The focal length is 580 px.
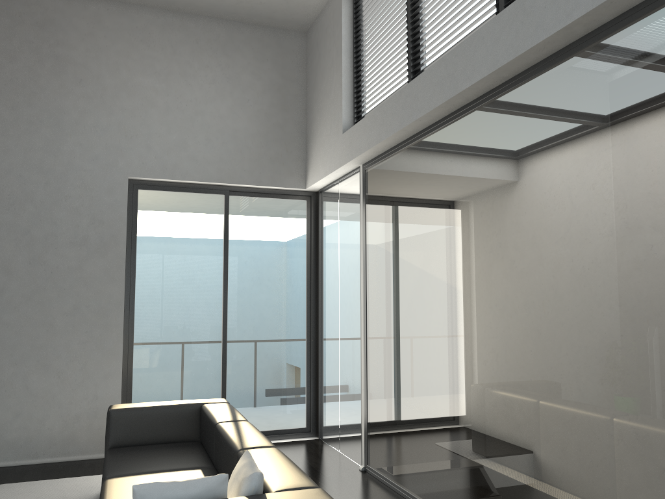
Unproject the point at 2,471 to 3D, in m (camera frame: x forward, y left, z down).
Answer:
(4.99, 2.85, 1.92)

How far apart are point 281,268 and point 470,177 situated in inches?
124

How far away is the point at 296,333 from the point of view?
6316 millimetres

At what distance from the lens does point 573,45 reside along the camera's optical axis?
2.79 m

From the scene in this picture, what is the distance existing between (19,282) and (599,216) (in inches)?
195

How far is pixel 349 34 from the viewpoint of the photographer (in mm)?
5441

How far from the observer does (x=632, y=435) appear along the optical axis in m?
2.41

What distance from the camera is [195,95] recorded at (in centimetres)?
604

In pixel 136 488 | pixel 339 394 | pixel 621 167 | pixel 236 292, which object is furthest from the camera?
pixel 236 292

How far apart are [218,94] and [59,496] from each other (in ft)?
13.2

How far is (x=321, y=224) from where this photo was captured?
6.32m

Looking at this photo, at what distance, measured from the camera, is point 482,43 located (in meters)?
3.25

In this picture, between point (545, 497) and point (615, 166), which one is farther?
point (545, 497)

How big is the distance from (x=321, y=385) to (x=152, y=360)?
1.76 m

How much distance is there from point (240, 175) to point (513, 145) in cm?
354

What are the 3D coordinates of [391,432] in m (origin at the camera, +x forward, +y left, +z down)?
(4.52, -0.47, 1.44)

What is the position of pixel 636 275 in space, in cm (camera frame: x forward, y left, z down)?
(241, -127, 11)

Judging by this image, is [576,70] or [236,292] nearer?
[576,70]

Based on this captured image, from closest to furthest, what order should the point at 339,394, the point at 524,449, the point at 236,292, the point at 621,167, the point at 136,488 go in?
1. the point at 136,488
2. the point at 621,167
3. the point at 524,449
4. the point at 339,394
5. the point at 236,292

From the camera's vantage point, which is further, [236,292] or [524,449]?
[236,292]

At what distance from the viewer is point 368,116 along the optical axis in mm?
4764

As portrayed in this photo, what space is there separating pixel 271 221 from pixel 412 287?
8.17 feet

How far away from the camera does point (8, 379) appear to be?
5.23m
